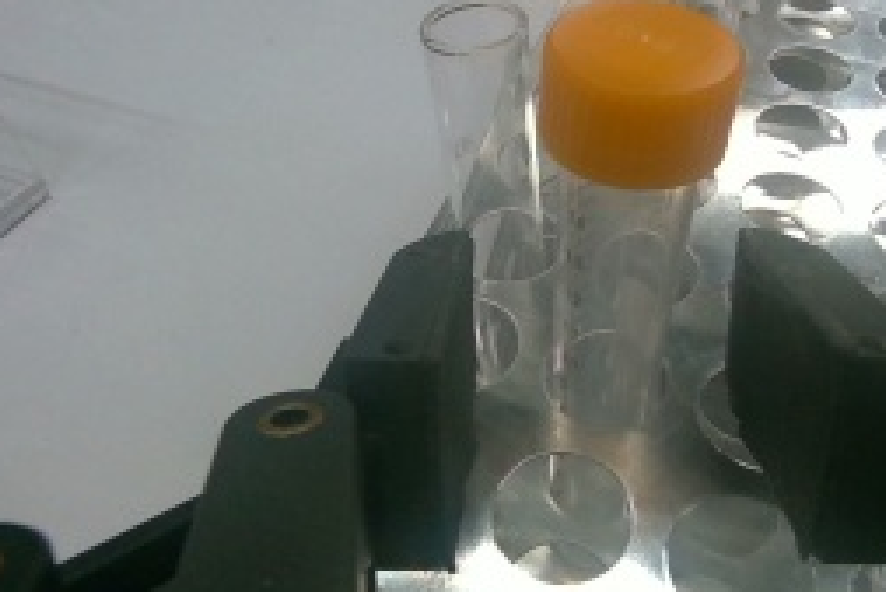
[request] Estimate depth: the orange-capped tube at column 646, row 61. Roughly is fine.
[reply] The camera is 8 cm from the orange-capped tube at column 646, row 61.
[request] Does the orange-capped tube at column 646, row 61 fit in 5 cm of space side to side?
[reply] Yes.
